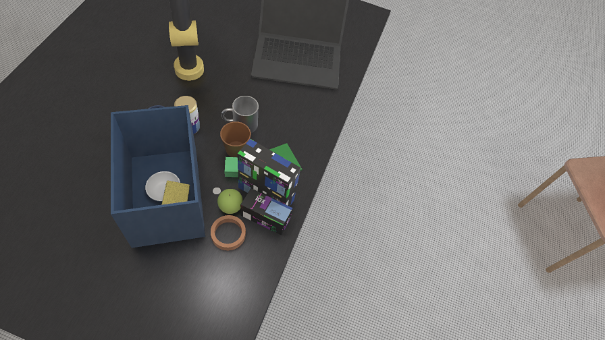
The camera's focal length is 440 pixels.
**Question:** does the mug at (244, 108) sit further than 1 metre away from the lens
Answer yes or no.
**Answer:** Yes.

**Question:** does the box at (265, 211) sit further than 0.6 metres away from the lens
Answer yes or no.
**Answer:** Yes.

**Question:** does the cup at (234, 137) sit further than 3 metres away from the lens
Answer yes or no.
**Answer:** No.

**Question:** does pixel (194, 67) sit further than 3 metres away from the lens
Answer yes or no.
**Answer:** No.

